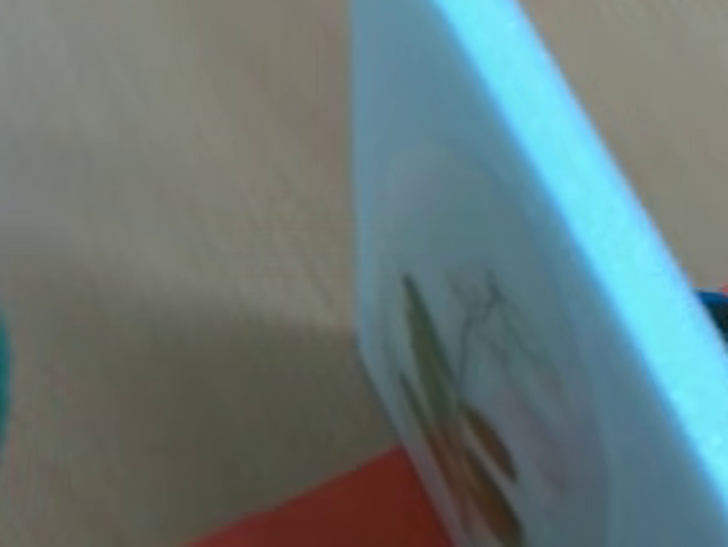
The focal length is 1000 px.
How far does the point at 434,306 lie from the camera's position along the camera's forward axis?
0.338 ft

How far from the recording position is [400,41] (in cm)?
8.0

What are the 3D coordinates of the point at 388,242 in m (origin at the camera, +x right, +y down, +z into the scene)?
(0.003, -0.003, 0.112)

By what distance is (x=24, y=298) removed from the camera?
0.172 meters

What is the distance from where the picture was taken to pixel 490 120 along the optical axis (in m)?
0.068

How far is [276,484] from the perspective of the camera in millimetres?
156

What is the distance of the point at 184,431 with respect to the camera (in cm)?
16.0

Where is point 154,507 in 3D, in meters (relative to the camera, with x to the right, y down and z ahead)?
(-0.033, 0.036, 0.156)

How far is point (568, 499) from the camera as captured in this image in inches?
3.33

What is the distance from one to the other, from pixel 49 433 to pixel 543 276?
11.4cm

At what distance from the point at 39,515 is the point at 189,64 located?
0.086 metres

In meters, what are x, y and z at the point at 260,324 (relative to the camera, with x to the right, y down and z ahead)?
(-0.017, 0.009, 0.167)

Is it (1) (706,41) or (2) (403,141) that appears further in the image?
(1) (706,41)

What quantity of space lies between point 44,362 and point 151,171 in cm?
3.9

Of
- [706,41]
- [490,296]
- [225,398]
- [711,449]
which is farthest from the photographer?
[706,41]

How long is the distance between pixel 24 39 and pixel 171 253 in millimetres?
56

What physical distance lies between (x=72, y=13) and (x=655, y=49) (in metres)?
0.112

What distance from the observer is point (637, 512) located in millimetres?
70

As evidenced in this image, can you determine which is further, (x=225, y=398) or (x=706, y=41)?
(x=706, y=41)

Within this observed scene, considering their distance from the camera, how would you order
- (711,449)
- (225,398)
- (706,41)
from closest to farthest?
(711,449) → (225,398) → (706,41)

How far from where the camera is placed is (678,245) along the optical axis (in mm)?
169

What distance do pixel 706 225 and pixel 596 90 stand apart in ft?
0.107

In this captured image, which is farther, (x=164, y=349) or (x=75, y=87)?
(x=75, y=87)
